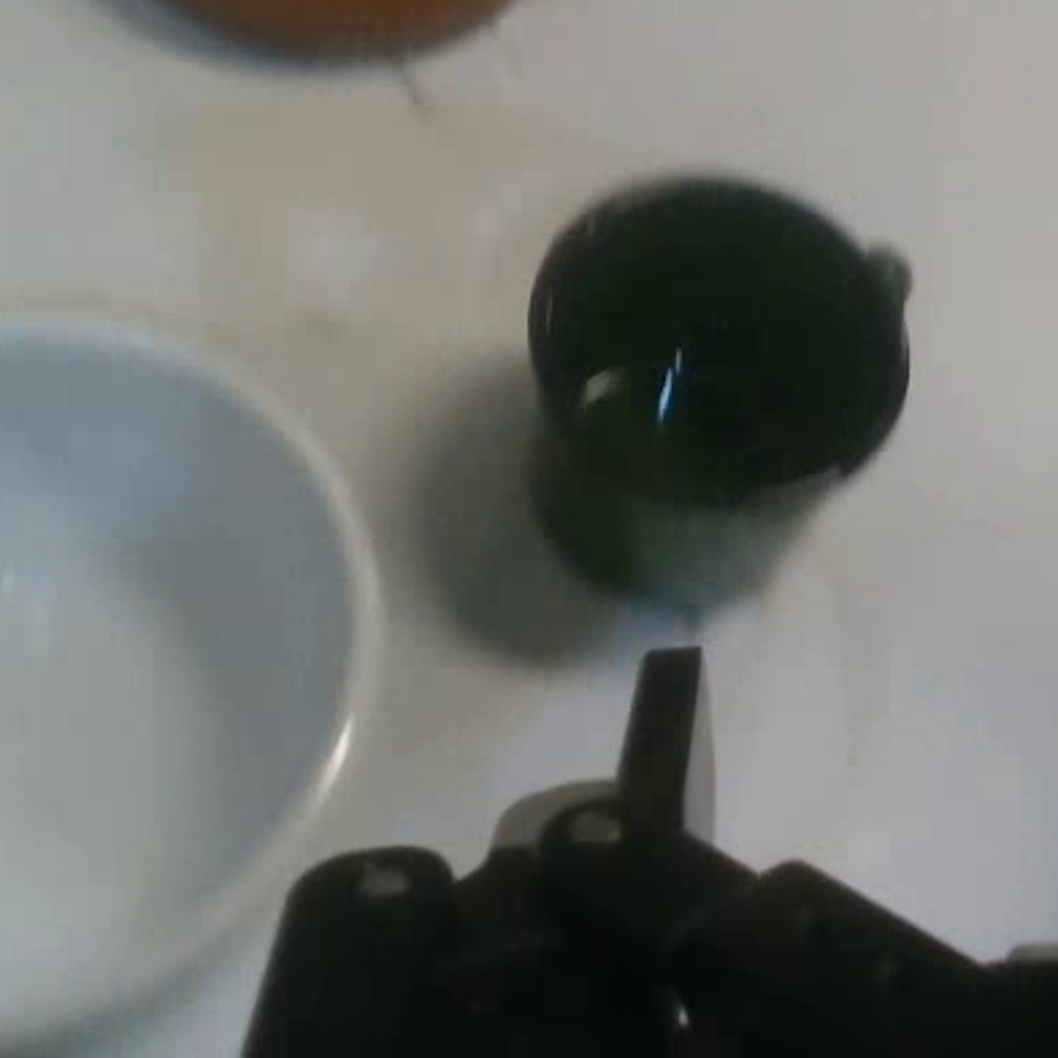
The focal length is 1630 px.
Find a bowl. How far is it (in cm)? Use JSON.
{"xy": [87, 653], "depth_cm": 36.7}
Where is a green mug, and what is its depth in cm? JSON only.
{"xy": [707, 385], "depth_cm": 42.1}
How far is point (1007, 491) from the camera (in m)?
0.46
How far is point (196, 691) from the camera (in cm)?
36.7
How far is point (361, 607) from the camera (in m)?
0.34
